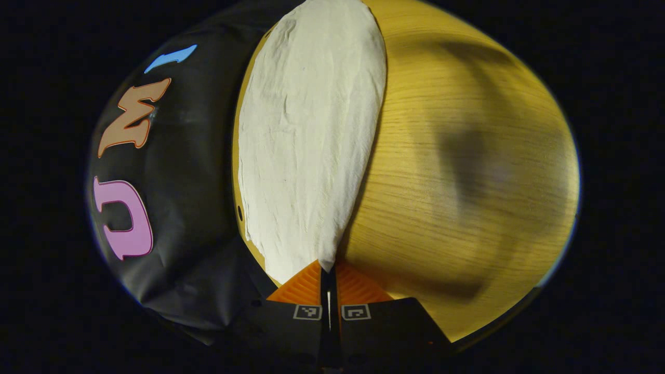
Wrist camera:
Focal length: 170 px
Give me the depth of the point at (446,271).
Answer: It's 6.9cm away.
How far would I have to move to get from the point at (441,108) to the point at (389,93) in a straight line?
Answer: It comes to 3.5cm.
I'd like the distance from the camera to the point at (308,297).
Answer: Maybe 7.9cm.
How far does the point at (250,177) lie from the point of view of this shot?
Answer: Close to 29.9cm.
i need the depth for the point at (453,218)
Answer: It's about 6.8cm away.
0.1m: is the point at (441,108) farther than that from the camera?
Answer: No.
